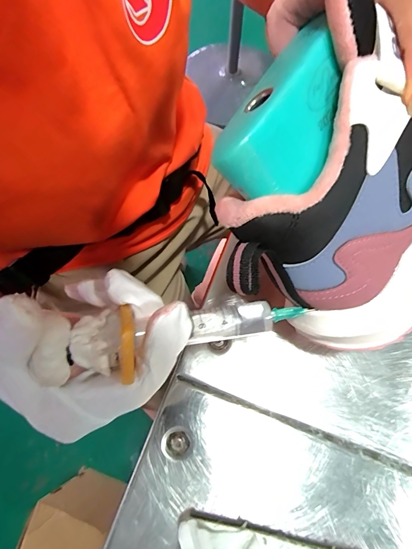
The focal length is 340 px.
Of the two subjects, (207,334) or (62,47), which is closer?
(207,334)

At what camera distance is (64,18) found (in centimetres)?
19.2

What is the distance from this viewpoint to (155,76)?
0.242 meters

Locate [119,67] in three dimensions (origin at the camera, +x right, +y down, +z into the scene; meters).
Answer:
(-0.056, -0.134, 0.222)

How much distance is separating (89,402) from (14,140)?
0.158 metres

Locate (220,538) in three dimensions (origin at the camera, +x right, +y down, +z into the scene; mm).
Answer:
(8, 144, 186)

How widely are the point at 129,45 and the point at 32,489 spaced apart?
100.4 cm

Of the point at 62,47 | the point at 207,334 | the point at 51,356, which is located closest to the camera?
the point at 51,356

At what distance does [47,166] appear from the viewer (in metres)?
0.221

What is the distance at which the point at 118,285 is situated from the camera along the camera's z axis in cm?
17.2

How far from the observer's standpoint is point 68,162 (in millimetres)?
230

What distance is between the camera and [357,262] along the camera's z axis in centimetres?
16.4

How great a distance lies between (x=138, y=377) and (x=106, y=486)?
918mm

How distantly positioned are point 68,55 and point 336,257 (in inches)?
7.59

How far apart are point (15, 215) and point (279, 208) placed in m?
0.182

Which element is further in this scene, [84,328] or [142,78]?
[142,78]

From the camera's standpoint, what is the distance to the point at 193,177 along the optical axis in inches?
16.46

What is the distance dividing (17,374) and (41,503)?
670 millimetres

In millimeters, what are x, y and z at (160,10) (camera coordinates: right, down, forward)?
(-29, -170, 220)

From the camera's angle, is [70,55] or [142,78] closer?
[70,55]

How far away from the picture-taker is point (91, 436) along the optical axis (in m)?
0.933

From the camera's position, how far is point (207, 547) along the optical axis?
183mm

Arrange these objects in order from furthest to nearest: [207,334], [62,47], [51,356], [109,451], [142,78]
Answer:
[109,451] > [142,78] > [62,47] > [207,334] > [51,356]
